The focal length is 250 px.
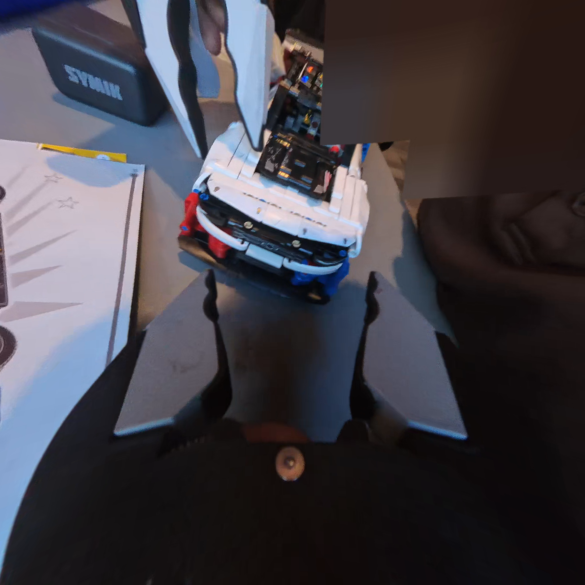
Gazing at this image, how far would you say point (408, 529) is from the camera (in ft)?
0.137

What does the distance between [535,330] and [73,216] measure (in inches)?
12.78

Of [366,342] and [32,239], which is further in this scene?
[32,239]

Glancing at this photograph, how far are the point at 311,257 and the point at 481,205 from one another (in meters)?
0.175

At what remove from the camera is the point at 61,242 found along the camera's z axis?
0.145m

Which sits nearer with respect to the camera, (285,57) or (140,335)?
(140,335)

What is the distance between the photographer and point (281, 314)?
0.181m

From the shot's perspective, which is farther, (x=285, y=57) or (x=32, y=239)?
(x=285, y=57)

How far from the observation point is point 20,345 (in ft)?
0.367

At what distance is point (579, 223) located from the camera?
0.172 meters

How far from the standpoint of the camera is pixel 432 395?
67 mm

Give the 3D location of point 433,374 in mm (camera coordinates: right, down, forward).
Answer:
(42, 24, 73)

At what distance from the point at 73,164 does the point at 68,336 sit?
13.9 cm

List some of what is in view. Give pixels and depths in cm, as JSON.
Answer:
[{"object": "grey table", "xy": [164, 285], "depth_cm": 16.3}, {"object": "black case", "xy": [95, 72], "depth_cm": 18.8}, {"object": "lego car", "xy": [285, 215], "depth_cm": 15.5}]

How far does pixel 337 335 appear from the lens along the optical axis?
188mm

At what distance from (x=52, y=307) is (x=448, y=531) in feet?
0.565

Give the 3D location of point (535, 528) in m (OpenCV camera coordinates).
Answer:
(0.044, 0.043, 0.045)

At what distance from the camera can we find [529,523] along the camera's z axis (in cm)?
4.5
